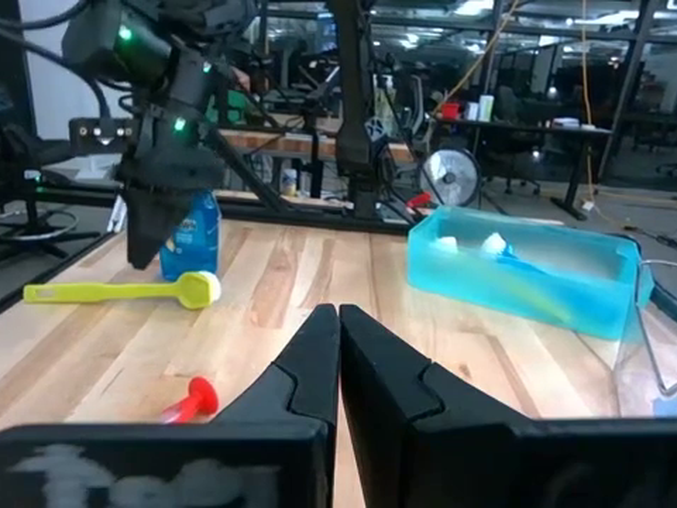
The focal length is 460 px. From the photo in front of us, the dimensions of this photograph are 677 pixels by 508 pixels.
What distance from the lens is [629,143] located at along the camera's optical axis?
14.685 feet

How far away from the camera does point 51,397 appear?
32.6cm

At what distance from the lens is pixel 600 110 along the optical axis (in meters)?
4.323

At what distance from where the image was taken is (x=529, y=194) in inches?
190.70

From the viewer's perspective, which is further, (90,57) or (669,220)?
(669,220)

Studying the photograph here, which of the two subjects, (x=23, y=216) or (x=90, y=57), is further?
(x=23, y=216)

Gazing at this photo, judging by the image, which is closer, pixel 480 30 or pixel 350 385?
pixel 350 385

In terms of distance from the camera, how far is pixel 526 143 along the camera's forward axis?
4.405 meters

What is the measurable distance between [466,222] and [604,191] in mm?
4609

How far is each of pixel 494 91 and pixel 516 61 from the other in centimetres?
30.0

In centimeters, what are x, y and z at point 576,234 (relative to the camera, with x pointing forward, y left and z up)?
(66.9, -33.3, 2.7)

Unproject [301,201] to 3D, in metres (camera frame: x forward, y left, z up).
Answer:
(0.881, 0.073, 0.102)

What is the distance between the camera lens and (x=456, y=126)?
166.10 inches

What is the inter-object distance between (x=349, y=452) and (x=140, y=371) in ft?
0.599

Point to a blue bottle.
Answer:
(189, 234)

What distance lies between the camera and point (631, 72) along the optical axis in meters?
4.225

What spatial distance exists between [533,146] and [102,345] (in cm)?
462.5

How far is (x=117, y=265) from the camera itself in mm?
553
